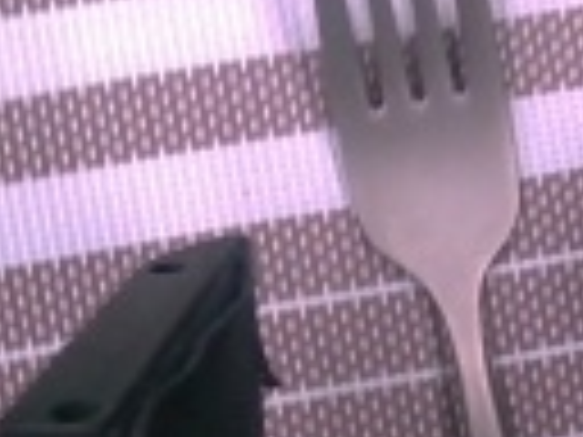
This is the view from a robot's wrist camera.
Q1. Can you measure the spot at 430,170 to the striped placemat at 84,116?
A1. 4.8 centimetres.

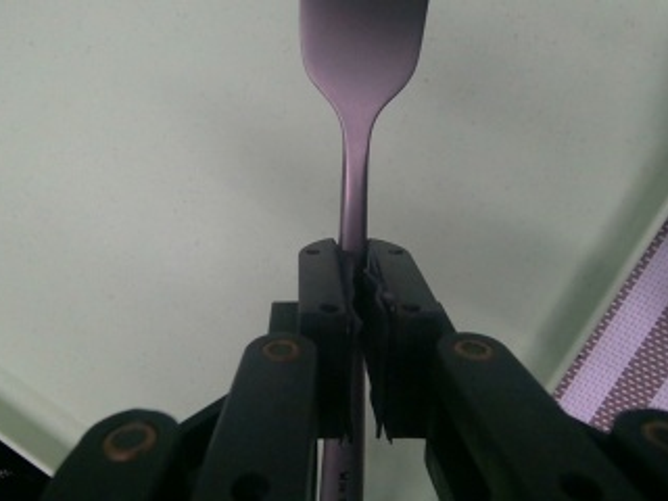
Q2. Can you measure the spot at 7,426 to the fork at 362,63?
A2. 19.6 centimetres.

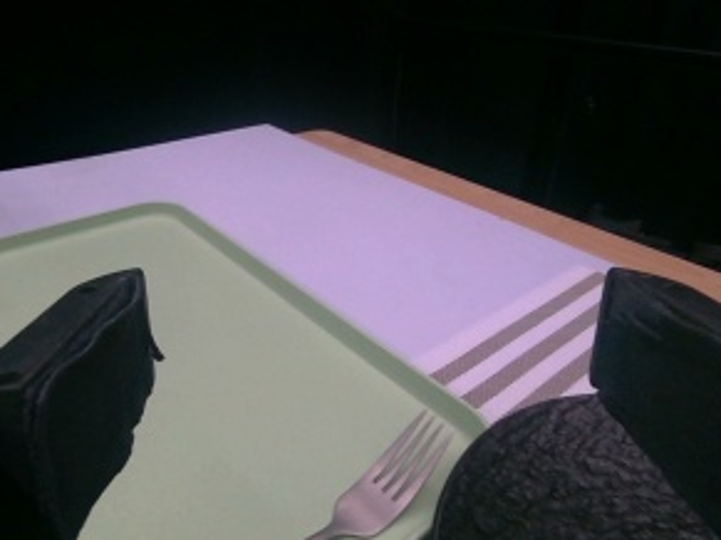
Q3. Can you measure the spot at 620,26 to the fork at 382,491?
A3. 191.3 centimetres.

